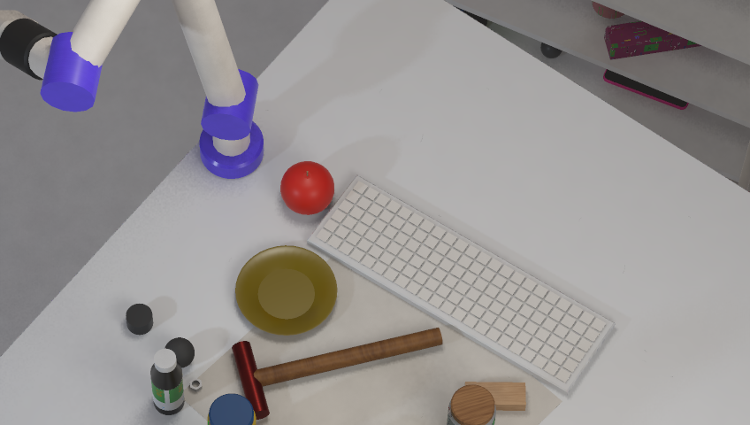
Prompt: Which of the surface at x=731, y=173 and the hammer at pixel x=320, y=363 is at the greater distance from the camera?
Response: the surface at x=731, y=173

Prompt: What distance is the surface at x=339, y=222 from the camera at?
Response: 3.97 metres

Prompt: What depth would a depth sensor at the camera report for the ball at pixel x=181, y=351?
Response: 3.83 metres

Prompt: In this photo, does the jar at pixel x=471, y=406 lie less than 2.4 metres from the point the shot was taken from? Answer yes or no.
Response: no

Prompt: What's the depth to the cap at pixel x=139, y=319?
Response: 3.87 metres

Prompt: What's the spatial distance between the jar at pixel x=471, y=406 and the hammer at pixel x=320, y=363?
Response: 0.24 metres

